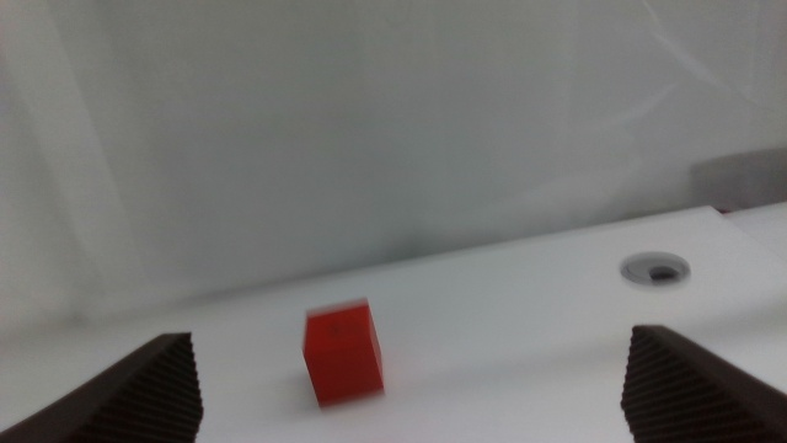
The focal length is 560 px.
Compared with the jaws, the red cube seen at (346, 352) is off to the left.
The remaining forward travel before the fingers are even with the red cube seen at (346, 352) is 23.9 cm.
